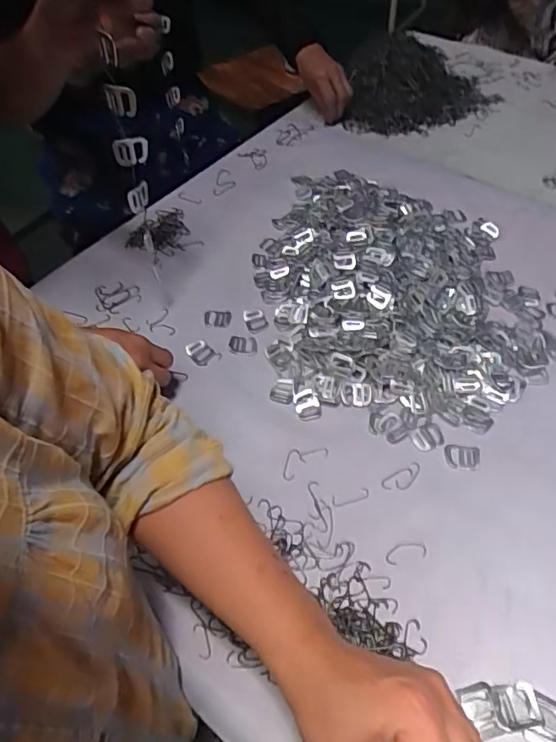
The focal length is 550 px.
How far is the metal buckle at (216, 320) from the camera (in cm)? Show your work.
Opposite edges: (203, 318), (231, 319)
True span ≈ 3.4 cm
Span in pixels = √((231 - 203)² + (319 - 318)²) = 28 px
Depth = focal length · true span / span in pixels = 550 · 3.4 / 28 = 66.8 cm
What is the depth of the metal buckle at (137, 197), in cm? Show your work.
Opposite edges: (141, 181), (141, 211)
True span ≈ 3.2 cm
Span in pixels = 211 - 181 = 30 px
Depth = focal length · true span / span in pixels = 550 · 3.2 / 30 = 58.7 cm
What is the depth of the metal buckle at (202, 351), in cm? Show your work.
Opposite edges: (185, 347), (220, 355)
True span ≈ 4.2 cm
Span in pixels = √((220 - 185)² + (355 - 347)²) = 36 px
Depth = focal length · true span / span in pixels = 550 · 4.2 / 36 = 64.2 cm
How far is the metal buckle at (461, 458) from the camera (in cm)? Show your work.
Opposite edges: (443, 455), (480, 458)
True span ≈ 3.6 cm
Span in pixels = √((480 - 443)² + (458 - 455)²) = 37 px
Depth = focal length · true span / span in pixels = 550 · 3.6 / 37 = 53.5 cm
